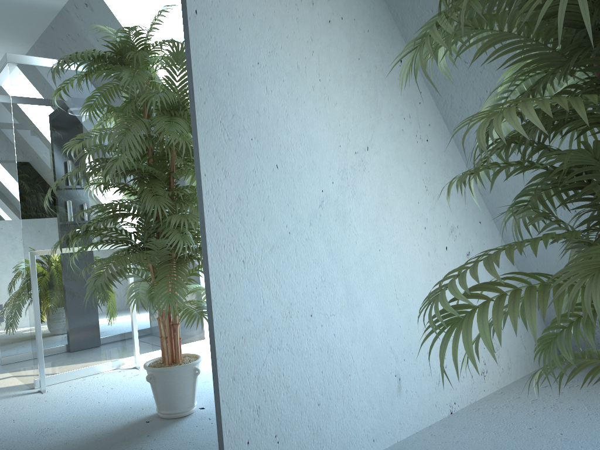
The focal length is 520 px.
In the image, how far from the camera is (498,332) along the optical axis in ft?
2.63

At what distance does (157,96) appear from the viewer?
1.48 m

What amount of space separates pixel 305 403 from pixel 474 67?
1.46 m

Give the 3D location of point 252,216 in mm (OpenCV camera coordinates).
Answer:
(-150, -27, 1648)

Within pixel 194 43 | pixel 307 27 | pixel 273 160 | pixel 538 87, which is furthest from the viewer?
pixel 307 27

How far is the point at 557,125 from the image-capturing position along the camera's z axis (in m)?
1.11

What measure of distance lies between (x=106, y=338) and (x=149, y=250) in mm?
255

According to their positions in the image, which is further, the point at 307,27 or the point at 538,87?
the point at 307,27

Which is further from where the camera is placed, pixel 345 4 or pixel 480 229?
pixel 480 229

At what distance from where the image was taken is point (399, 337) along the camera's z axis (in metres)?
2.08

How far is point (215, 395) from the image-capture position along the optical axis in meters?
1.55

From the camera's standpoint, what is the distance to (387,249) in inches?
81.0

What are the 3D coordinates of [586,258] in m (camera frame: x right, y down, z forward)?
(0.51, 0.06, 0.93)

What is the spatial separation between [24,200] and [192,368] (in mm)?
643

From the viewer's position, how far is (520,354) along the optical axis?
2684 millimetres

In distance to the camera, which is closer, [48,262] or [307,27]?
[48,262]

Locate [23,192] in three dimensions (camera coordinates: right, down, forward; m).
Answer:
(-0.66, -0.08, 1.24)

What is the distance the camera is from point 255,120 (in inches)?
66.0

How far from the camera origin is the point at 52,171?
129 cm

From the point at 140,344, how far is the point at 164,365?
0.10 metres

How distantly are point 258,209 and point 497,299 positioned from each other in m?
0.94

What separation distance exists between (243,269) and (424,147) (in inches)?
42.2

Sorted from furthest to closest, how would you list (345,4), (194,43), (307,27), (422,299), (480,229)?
(480,229)
(422,299)
(345,4)
(307,27)
(194,43)
